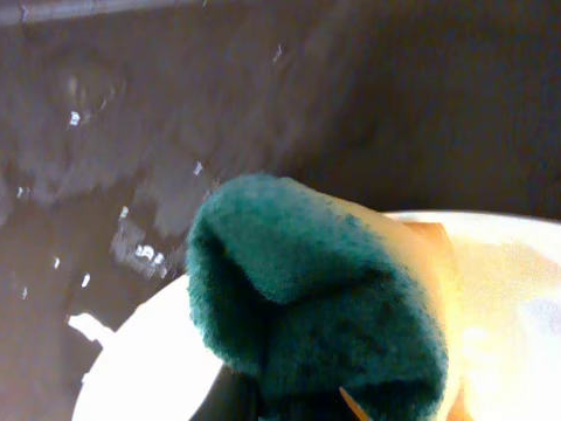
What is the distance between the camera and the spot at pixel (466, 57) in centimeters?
7.8
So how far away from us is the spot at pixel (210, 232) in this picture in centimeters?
7.4
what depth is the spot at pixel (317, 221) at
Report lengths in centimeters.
6.9
